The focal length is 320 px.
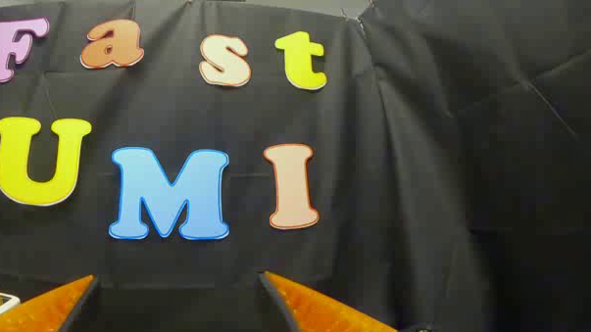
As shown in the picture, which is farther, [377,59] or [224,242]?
[377,59]

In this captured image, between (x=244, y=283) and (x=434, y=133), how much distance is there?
76.8 centimetres

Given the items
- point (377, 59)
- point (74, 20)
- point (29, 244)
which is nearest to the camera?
point (29, 244)

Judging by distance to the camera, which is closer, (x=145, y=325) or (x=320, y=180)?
(x=145, y=325)

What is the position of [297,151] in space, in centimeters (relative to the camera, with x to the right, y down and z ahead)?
(0.7, -5.3, 102.6)

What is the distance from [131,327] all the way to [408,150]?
3.411ft

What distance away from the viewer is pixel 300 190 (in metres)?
0.99

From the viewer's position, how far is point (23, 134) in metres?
0.70

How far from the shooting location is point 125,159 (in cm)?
83.1

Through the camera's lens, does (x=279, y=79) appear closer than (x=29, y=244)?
No

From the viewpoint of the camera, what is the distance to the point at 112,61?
875mm

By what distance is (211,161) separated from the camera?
92.2 cm

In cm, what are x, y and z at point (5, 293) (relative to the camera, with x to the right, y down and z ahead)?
(-83.5, 50.0, 59.5)

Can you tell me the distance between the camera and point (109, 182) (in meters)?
0.80

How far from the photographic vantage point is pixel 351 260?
974mm

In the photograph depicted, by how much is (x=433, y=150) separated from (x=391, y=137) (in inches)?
6.57

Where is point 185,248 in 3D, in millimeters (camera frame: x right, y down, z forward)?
(-299, 274, 841)

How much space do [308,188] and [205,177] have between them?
0.33 metres

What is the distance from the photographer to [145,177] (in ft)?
2.76

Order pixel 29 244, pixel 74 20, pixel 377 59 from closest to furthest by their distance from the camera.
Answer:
pixel 29 244 → pixel 74 20 → pixel 377 59

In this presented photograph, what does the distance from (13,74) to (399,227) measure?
1.41 meters

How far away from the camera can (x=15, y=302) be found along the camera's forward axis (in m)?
0.44

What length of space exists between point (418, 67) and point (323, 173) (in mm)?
535
